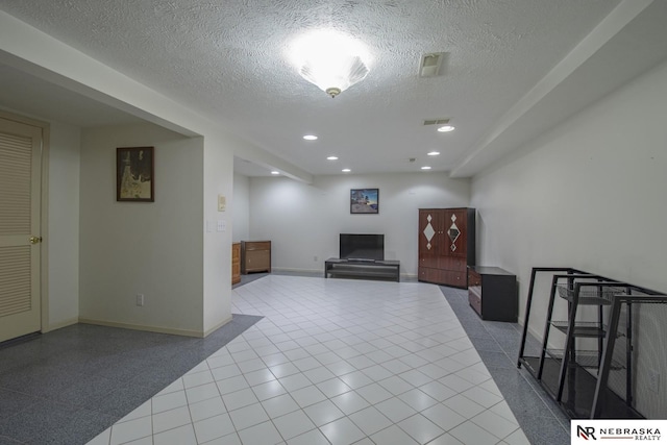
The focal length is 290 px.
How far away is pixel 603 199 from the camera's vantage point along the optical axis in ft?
7.29

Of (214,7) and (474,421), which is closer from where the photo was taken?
(214,7)

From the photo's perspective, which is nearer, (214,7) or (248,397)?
(214,7)

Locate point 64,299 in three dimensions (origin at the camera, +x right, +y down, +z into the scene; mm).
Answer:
(-3364, 963, 3570)

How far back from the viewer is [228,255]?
149 inches

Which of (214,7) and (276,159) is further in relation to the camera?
(276,159)

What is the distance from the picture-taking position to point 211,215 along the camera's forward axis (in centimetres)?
338

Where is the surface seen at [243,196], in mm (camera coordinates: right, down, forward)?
(-2422, -700, 7684)

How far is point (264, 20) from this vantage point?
1591mm

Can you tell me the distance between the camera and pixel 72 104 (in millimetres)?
2906

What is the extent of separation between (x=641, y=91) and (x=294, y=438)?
10.3 ft

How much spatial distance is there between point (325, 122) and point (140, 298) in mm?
3073

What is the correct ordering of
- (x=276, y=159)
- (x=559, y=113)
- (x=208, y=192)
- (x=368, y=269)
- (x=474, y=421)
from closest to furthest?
1. (x=474, y=421)
2. (x=559, y=113)
3. (x=208, y=192)
4. (x=276, y=159)
5. (x=368, y=269)

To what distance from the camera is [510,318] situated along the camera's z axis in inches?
154

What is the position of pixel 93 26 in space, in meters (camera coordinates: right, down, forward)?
(-1.40, -1.14, 1.67)

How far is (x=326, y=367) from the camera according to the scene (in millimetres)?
2627

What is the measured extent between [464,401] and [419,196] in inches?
209

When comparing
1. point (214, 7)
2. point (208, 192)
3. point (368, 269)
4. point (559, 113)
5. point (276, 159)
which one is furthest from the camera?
point (368, 269)

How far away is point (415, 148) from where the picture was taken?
14.8 feet

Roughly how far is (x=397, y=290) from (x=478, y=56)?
4444 mm

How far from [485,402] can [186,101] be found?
3608mm

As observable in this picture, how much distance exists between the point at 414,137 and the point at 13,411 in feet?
14.9

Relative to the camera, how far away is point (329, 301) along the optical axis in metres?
4.80
